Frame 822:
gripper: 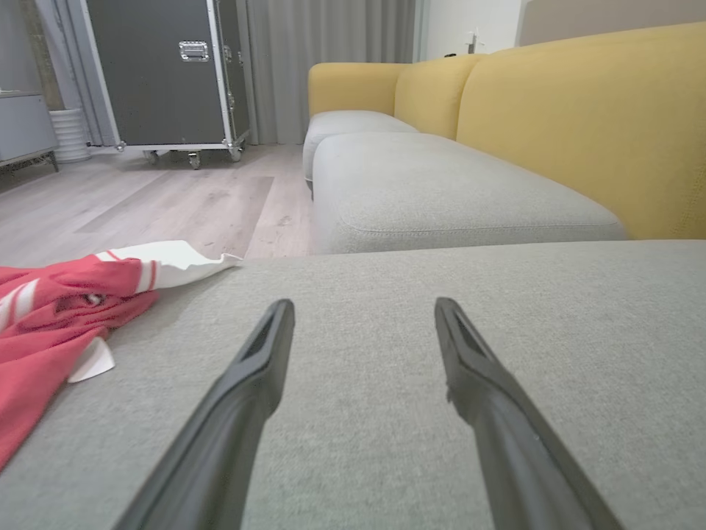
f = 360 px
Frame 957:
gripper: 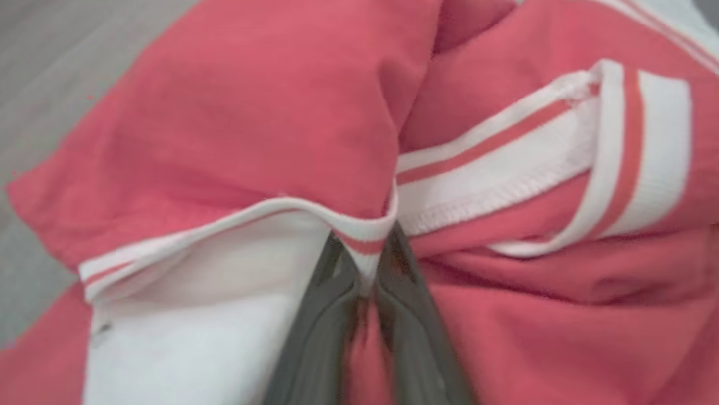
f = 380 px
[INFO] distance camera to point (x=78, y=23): 0.97 m
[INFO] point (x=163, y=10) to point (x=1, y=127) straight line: 0.46 m
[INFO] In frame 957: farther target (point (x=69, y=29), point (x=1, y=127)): point (x=69, y=29)
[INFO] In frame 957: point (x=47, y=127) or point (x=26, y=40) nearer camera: point (x=47, y=127)
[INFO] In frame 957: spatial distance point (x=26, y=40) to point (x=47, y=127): 0.38 m
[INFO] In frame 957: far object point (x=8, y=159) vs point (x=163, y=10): point (x=163, y=10)
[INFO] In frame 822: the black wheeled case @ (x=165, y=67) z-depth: 2.19 m
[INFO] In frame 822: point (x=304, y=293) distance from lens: 0.31 m
